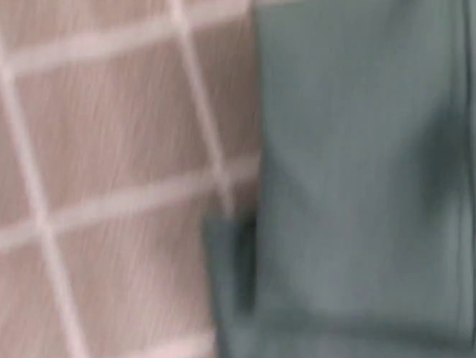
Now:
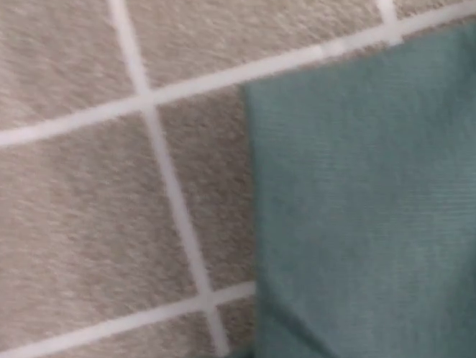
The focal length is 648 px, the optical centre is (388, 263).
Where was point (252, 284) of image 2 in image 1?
[255, 154]
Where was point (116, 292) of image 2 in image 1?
[156, 162]
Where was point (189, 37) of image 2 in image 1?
out of view
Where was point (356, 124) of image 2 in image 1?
[326, 36]
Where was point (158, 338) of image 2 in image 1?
[185, 196]
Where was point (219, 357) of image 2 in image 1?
[230, 208]
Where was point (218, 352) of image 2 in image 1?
[229, 206]
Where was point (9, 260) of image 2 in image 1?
[80, 140]
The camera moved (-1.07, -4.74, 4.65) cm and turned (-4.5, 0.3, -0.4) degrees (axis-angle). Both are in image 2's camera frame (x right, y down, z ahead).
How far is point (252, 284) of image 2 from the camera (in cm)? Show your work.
Same point in image 1: (255, 154)
Lens distortion: small
With the camera's turn undone = (255, 154) rotated by (4.5, -0.3, 0.4) degrees = (250, 100)
Parallax in y = 100 - 284 = -184 px
Pixels from centre = 100 - 263 = -163 px
Depth = (focal length * move down - pixels from centre * move ahead) / parallax = (648 * (-4.74) - (-163) * 4.65) / (-184) = (-3071.52 - (-757.95)) / (-184) = -2313.57 / (-184) = 12.6 cm
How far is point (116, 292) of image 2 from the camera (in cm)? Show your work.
Same point in image 1: (156, 162)
Lens distortion: small
With the camera's turn undone = (156, 162) rotated by (4.5, -0.3, 0.4) degrees = (149, 107)
Parallax in y = 107 - 292 = -185 px
Pixels from centre = 107 - 263 = -156 px
Depth = (focal length * move down - pixels from centre * move ahead) / parallax = (648 * (-4.74) - (-156) * 4.65) / (-185) = (-3071.52 - (-725.4)) / (-185) = -2346.12 / (-185) = 12.7 cm
